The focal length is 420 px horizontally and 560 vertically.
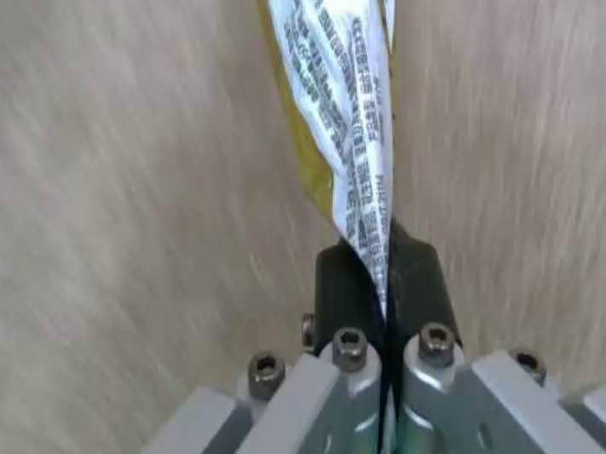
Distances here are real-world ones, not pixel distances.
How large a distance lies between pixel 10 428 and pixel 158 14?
0.14 meters

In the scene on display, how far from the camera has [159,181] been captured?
180 mm

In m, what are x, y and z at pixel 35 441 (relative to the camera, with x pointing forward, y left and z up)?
(0.163, 0.102, -0.062)

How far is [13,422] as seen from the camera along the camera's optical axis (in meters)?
0.17

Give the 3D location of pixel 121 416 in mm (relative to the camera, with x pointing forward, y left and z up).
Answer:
(162, 69, -55)

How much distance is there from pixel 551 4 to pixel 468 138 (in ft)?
0.20

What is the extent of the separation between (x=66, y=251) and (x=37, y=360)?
34 mm

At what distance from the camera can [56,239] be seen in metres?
0.18

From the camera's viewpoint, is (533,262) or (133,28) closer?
(533,262)

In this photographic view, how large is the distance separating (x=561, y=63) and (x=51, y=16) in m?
0.23

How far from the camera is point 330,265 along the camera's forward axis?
0.12 meters

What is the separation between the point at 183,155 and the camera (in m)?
0.18

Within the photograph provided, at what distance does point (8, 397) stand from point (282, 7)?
0.504ft

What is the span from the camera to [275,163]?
0.18 meters

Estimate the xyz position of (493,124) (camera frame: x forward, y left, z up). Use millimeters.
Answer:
(169, -80, 32)

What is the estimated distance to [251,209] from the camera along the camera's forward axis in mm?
173

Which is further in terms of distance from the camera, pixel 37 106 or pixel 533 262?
pixel 37 106

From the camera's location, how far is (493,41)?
0.580ft

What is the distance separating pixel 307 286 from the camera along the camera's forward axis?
0.541ft

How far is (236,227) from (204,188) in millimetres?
19
